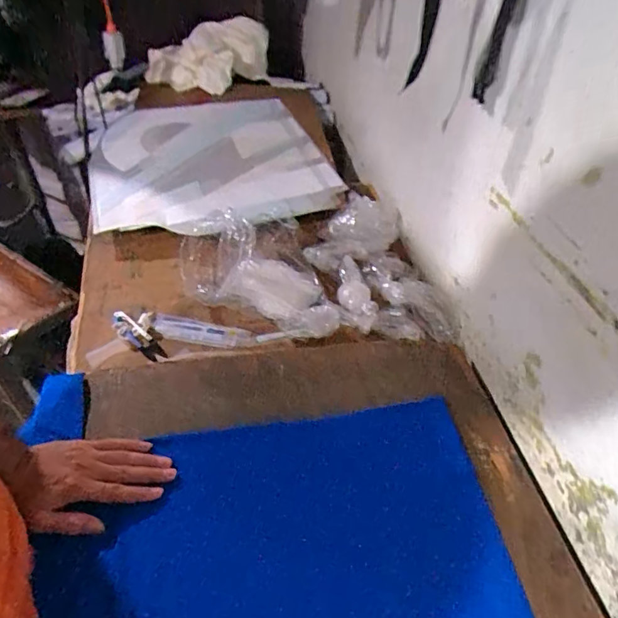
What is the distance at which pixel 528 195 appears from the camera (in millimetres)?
585

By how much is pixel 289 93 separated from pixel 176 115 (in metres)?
0.317

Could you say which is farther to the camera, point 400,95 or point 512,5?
point 400,95

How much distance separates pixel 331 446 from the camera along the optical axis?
0.627 metres

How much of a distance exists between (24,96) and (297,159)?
908 mm

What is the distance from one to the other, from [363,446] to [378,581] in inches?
6.06

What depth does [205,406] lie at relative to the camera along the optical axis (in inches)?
26.36

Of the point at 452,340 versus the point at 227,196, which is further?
the point at 227,196

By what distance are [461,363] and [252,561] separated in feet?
1.364

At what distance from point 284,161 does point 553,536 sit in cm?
85.1

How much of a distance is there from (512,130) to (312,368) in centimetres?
40.9

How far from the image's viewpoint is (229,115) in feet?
3.658

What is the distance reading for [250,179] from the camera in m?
0.962

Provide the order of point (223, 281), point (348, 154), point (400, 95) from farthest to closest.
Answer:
point (348, 154) > point (400, 95) > point (223, 281)

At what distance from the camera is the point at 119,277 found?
861mm

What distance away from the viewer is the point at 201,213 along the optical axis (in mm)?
897

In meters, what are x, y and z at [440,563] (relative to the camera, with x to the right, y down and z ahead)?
(0.146, 0.283, 0.541)

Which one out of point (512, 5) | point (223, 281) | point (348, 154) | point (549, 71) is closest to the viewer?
point (512, 5)

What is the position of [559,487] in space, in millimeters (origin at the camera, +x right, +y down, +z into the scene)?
(304, 217, 591)

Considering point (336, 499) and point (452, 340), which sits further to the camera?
point (452, 340)

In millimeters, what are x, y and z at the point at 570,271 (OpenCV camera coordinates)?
(285, -41, 531)

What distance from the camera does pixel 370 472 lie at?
1.996 feet

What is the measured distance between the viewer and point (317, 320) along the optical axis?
0.773m
